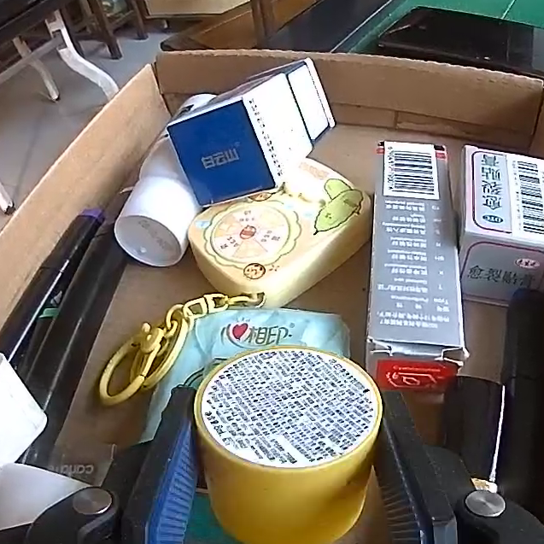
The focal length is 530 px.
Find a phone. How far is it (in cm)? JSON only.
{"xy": [505, 50], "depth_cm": 28.2}
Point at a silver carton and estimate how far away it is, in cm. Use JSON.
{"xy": [412, 251], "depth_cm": 15.6}
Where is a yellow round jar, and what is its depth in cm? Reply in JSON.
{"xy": [292, 482], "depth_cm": 9.4}
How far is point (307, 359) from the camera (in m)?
0.12
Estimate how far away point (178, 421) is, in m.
0.10
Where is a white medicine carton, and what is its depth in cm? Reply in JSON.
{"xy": [511, 217], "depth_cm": 15.3}
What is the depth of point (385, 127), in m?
0.24
